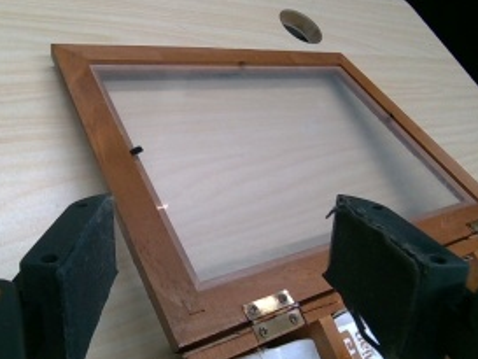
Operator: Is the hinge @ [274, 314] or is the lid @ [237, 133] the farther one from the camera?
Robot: The lid is deeper.
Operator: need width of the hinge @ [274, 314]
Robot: Probably around 16 millimetres.
